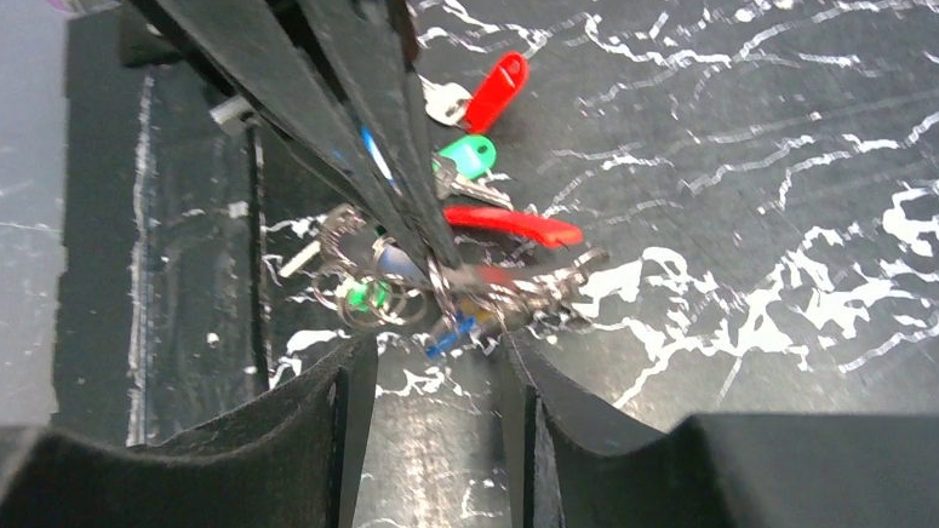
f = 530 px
Q1. Quick check: fingertips to the bare silver key at (448, 98), along the approach axis, how far, in inches? Round it.
A1. The bare silver key at (448, 98) is 7 inches ahead.

Q2. Is the gripper going to be short of the green-capped key at (474, 153) even after moving 2.6 inches in the direction it points?
A2. yes

Q3. How far ahead of the fingertips is the red-capped key at (502, 84), measured along the gripper's pointing direction, in inches? Round it.
A3. I'd say 6 inches.

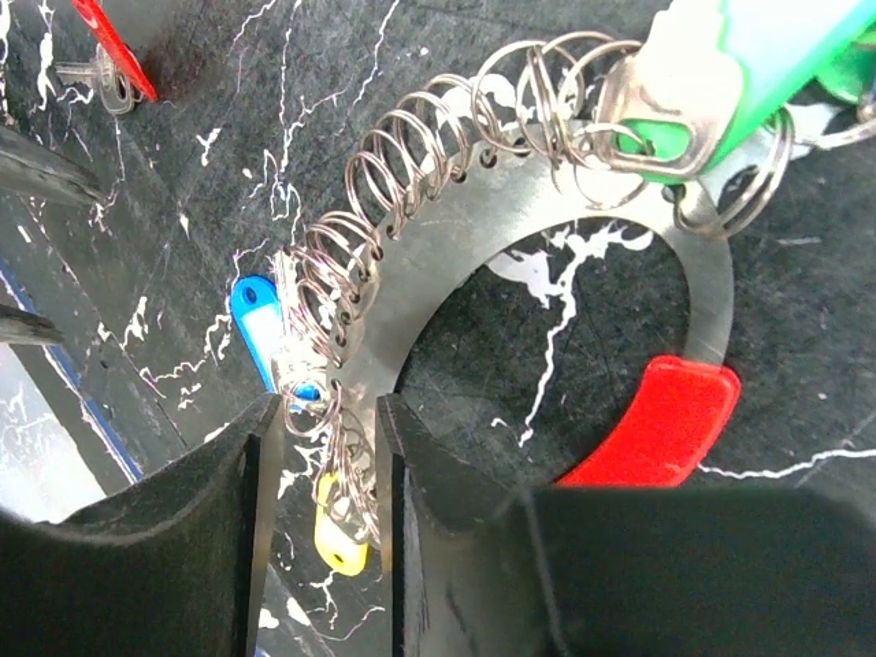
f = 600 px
Q4. Is the gripper going to be short of the silver key at (676, 82) even after moving 1 inch in the direction it points?
A4. no

